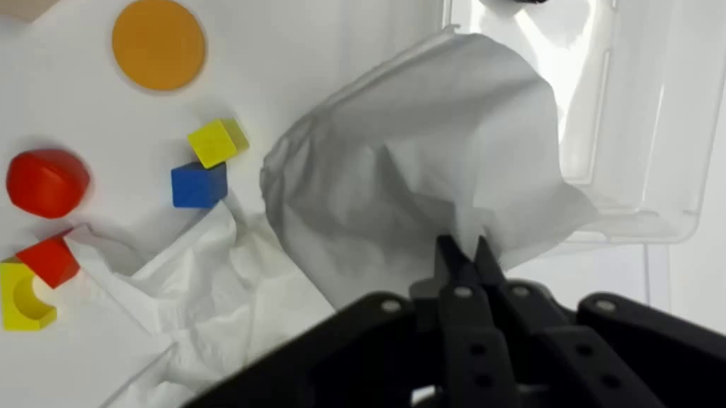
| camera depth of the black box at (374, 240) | Black box not found |
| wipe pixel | (397, 163) |
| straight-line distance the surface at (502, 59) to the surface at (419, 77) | 2.7 cm |
